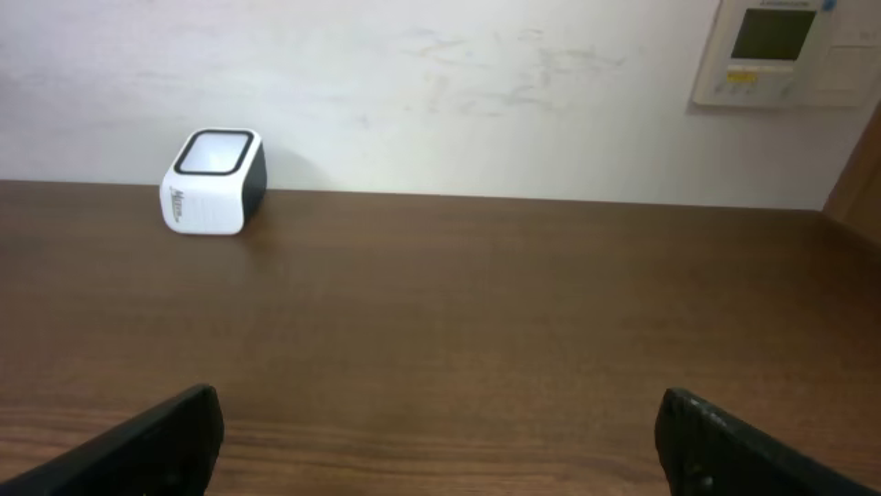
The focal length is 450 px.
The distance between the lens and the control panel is 54.4 cm.
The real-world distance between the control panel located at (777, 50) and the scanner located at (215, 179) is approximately 68.5 cm.
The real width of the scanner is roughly 11.8 cm.
